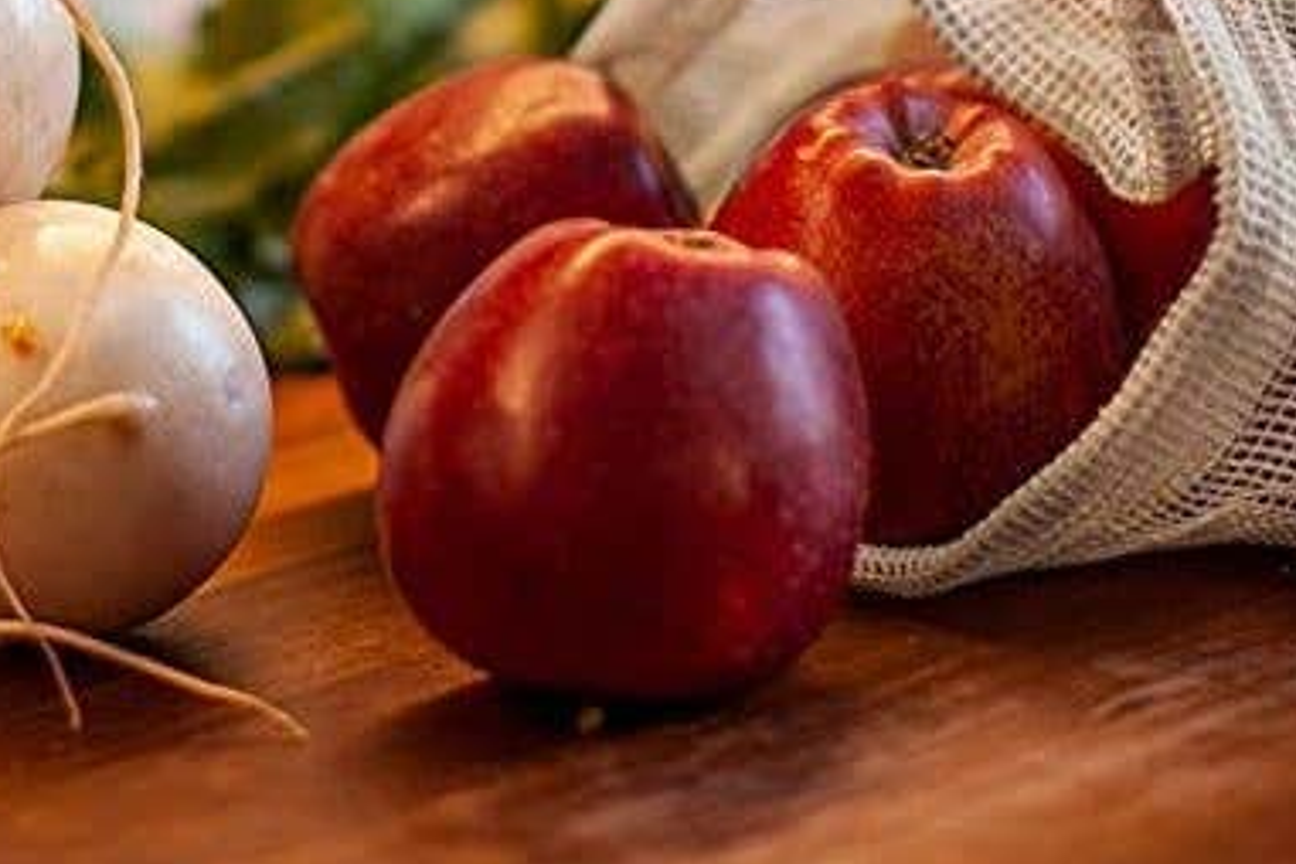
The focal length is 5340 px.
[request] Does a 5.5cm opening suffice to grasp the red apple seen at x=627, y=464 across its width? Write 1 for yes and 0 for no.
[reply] 0
